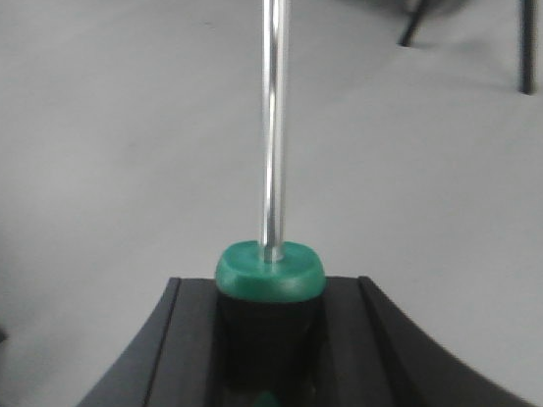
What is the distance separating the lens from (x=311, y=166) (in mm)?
1709

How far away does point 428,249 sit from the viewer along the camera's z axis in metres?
1.441

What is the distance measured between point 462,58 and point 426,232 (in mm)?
937

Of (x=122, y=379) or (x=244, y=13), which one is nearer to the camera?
(x=122, y=379)

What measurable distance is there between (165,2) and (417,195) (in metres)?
1.775

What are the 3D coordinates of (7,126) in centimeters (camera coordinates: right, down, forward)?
(-107.2, -31.6, 198.6)

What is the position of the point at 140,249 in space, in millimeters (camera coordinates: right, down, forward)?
(-409, 144, 1540)

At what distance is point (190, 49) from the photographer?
226.5cm

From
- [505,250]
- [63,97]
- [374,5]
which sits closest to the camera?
[505,250]

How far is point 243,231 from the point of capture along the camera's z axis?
5.087 ft

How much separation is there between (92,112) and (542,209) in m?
1.688

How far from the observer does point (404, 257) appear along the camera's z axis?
4.697 ft

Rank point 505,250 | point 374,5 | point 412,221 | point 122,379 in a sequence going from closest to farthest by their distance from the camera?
point 122,379 → point 505,250 → point 412,221 → point 374,5

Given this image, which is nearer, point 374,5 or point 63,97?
point 63,97

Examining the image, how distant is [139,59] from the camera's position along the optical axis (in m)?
2.240

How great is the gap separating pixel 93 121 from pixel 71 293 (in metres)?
0.807

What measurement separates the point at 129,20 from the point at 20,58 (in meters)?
0.553

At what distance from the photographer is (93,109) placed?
2022 mm

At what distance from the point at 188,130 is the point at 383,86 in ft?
2.628

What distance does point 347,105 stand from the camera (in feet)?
6.250

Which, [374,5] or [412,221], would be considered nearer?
[412,221]

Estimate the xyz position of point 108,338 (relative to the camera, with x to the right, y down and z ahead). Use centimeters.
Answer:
(-44.2, 36.8, 134.9)

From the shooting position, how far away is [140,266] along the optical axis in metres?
1.498
